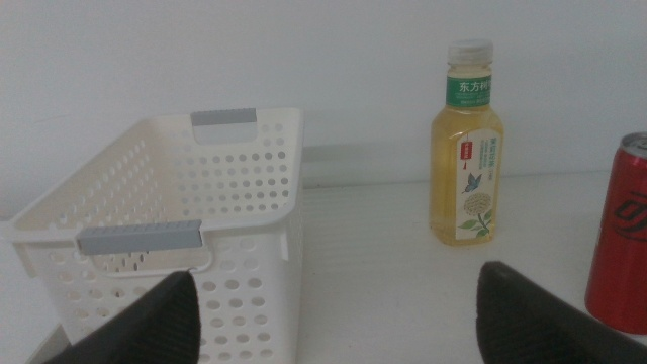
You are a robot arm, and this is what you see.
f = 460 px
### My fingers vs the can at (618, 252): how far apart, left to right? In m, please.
Best guess: 0.217 m to the right.

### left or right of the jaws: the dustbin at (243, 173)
Left.

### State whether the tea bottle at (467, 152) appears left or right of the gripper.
right

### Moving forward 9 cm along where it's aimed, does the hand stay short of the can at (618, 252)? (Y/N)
Y

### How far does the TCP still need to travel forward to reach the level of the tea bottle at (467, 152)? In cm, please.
About 31.7 cm.

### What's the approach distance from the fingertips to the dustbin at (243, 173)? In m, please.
Roughly 0.394 m.

